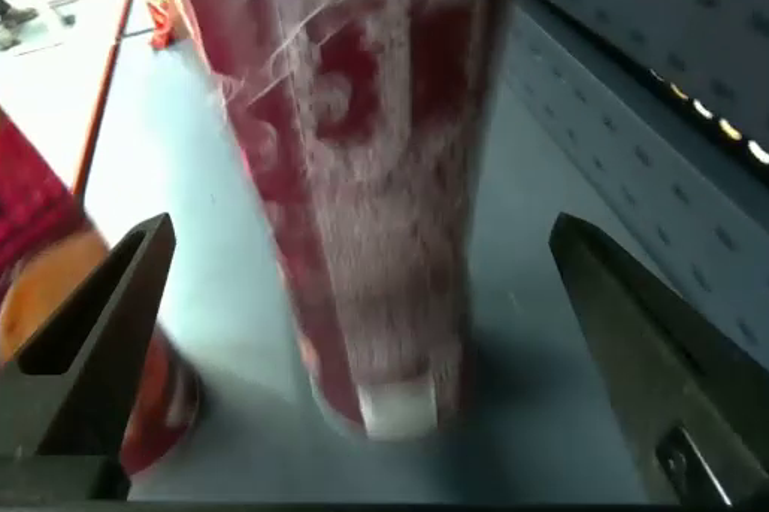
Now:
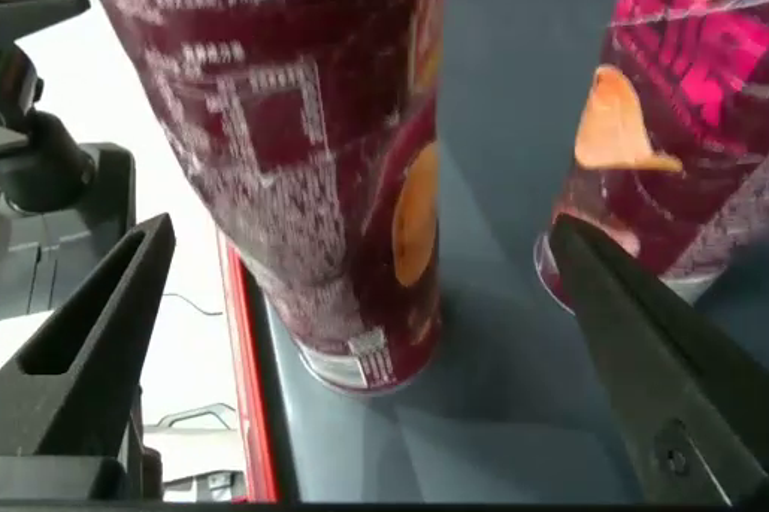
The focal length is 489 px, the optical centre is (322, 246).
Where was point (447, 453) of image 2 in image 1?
out of view
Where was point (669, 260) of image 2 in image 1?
[345, 374]
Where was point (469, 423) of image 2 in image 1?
out of view
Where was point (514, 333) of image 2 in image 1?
[268, 430]
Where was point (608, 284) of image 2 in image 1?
on the gripper
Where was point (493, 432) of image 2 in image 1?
out of view
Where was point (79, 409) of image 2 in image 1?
on the gripper
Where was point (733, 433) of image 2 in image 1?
on the gripper
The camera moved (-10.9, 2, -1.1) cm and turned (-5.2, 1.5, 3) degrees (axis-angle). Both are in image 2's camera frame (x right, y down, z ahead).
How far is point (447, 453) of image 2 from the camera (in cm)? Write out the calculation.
Same point in image 1: out of view, so can't triangulate
Depth by eye ≈ 19.5 cm
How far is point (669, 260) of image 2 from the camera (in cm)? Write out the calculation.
Same point in image 1: (345, 374)
Lens distortion: small
Corrected for the turn = (345, 374) rotated by (5.2, -1.5, -3) degrees = (337, 326)
Shift in x = 337 - 669 = -332 px
Pixels from centre = 337 - 322 = 15 px
Depth = (focal length × move right - pixels from centre × move ahead) / shift = (489 × (-10.9) - 15 × (-1.1)) / (-332) = (-5330.1 - (-16.5)) / (-332) = -5313.6 / (-332) = 16.0 cm
